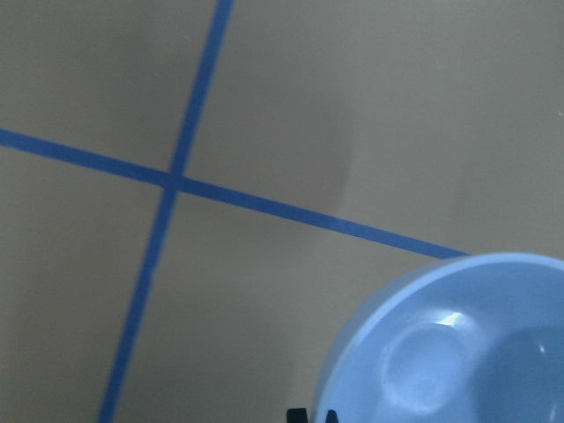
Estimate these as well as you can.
which is deeper the surface at (551, 108) or the surface at (290, 61)
Tell me briefly.
=> The surface at (551, 108), it's more distant.
Find the depth of the surface at (364, 232). Tell me briefly.
=> Its depth is about 0.294m.
Judging from the image, how far is the surface at (322, 197) from the surface at (290, 61)? Tell me briefly.
=> Somewhere around 0.093m.
Which of the surface at (271, 131) or the surface at (510, 219) is the shorter distance from the camera? Tell me briefly.
=> That would be the surface at (271, 131).
From this vantage point, how far off is the surface at (322, 197)? Tell me briefly.
=> It's about 0.284m away.
What's the as-the-crow-flies distance from the surface at (300, 135) to the surface at (364, 232)? Tell me briefly.
=> That's roughly 0.083m.
Estimate the distance between the camera and the surface at (300, 135). Tell me briefly.
=> Maybe 0.275m.
